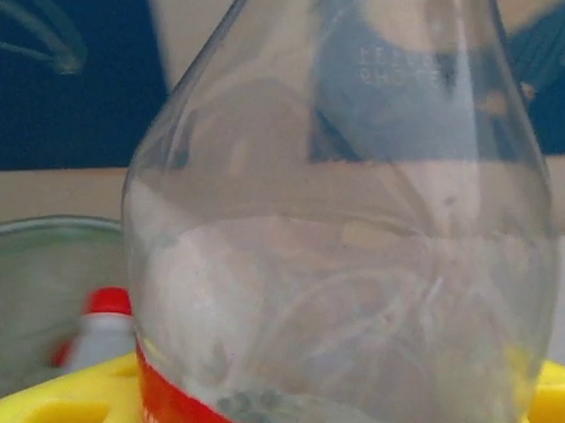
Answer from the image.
Pixel (128, 368) is at a depth of 8.3 centimeters.
The distance from the camera to pixel (76, 53) is 40.8 centimeters.
Measured from the camera, pixel (97, 54) is 40.9 centimeters away.
Pixel (54, 55) lies at roughly 40.9 centimeters from the camera.
Along the camera's viewing axis, pixel (80, 414) is 7.5 centimeters out.
